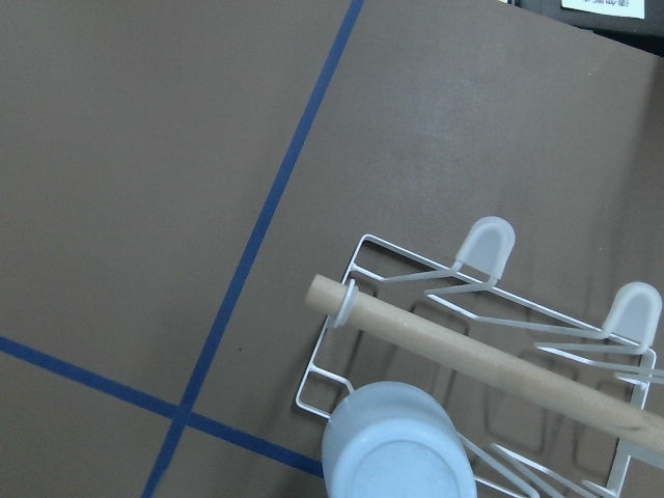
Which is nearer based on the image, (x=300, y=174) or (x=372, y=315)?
(x=372, y=315)

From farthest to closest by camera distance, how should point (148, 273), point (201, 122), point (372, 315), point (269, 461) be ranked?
1. point (201, 122)
2. point (148, 273)
3. point (269, 461)
4. point (372, 315)

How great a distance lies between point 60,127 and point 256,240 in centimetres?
18.0

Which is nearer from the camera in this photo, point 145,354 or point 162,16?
point 145,354

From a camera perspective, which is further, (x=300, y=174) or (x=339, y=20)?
(x=339, y=20)

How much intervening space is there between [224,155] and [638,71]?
0.35 m

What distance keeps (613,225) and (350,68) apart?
242mm

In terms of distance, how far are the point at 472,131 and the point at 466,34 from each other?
0.281ft

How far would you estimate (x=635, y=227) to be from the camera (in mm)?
373

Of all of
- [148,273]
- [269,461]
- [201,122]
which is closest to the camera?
[269,461]

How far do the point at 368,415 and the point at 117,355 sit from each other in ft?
0.72

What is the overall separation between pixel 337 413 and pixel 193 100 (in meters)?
0.27

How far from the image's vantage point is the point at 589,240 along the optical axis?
1.215 ft

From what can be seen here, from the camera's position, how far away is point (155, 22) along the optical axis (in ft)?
1.29

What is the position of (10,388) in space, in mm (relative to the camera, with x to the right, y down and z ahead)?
(-228, 100, 338)

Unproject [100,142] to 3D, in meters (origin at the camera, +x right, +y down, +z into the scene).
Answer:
(-0.182, -0.082, 0.373)

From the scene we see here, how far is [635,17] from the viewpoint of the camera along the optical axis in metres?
0.45

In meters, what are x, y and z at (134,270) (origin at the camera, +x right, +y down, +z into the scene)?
(-0.148, 0.017, 0.356)

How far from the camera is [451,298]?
1.176ft

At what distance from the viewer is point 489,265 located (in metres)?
0.21

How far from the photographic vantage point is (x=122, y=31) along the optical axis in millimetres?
391

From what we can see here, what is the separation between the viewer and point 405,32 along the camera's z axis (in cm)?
39.8

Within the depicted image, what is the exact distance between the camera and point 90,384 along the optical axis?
0.34m
